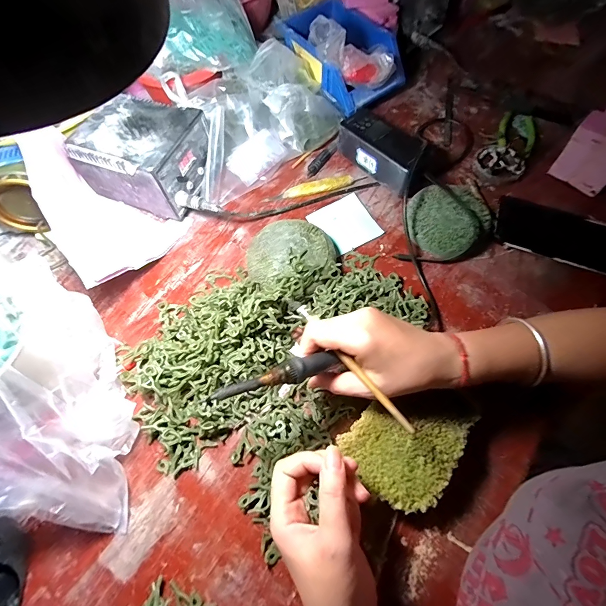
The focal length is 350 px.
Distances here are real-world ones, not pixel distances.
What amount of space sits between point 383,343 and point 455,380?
71 millimetres

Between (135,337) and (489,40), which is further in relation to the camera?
(489,40)

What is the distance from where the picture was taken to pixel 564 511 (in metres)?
0.223

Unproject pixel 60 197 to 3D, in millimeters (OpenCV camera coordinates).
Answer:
(-273, -119, 394)

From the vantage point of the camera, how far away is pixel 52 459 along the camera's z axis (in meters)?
0.276

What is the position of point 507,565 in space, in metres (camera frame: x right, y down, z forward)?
(0.136, 0.175, 0.232)

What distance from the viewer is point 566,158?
1.566ft

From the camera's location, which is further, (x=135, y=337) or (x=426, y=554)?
(x=135, y=337)

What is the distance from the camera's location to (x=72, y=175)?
17.40 inches

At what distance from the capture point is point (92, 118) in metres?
0.438

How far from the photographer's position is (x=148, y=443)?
0.361 m

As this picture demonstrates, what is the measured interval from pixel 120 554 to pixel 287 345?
0.801 ft

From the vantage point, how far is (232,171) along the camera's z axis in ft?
1.611

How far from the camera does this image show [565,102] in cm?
55.7

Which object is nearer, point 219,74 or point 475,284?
point 475,284

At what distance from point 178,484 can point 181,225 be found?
1.024 ft

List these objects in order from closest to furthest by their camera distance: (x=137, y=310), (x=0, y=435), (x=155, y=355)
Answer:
(x=0, y=435) < (x=155, y=355) < (x=137, y=310)

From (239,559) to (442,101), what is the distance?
69.1 centimetres

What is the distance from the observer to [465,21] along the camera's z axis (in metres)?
0.661

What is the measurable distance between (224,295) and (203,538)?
0.795 feet

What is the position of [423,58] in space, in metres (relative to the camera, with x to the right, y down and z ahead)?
(0.209, -0.425, 0.607)

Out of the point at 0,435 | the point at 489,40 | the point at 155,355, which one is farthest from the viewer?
the point at 489,40

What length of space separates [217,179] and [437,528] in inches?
18.50
